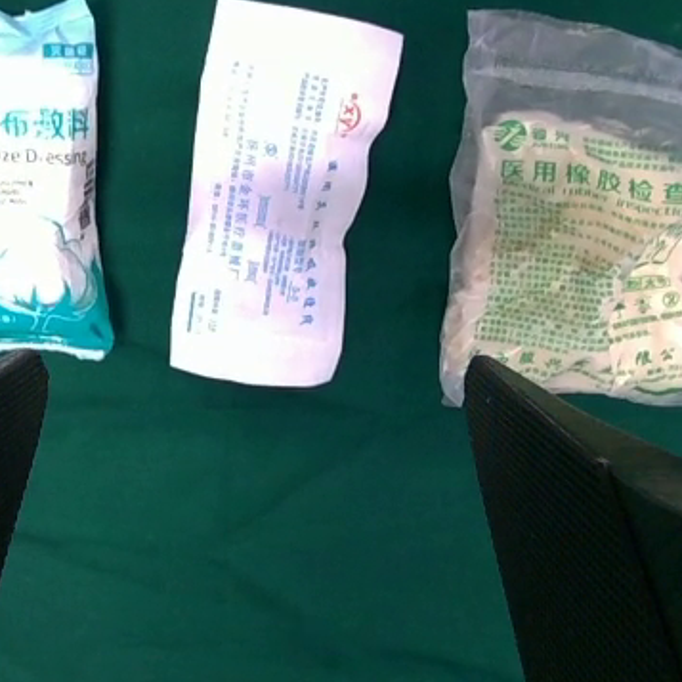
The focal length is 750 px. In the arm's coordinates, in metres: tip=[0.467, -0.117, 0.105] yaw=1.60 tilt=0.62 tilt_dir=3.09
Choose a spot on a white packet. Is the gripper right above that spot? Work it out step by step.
White packet: at (295, 86)
Spot straight below the gripper: (249, 266)
Error right in the image: about 0.014 m
Error up in the image: about 0.054 m
Image right, in the arm's axes = (cos(yaw), sin(yaw)) = (cos(1.60), sin(1.60)) = (-0.029, 1.000)
Image up, in the arm's axes = (-sin(yaw), cos(yaw)) = (-1.000, -0.029)
Move = error right * image right + error up * image up = 0.014 * (-0.029, 1.000) + 0.054 * (-1.000, -0.029) = (-0.054, 0.012) m
Target = tip + move = (0.467, -0.117) + (-0.054, 0.012) = (0.413, -0.105) m
Length of the move = sqrt((-0.054)^2 + 0.012^2) = 0.055 m
Lined up (within 0.02 m)? 0.055 >= 0.02, so no
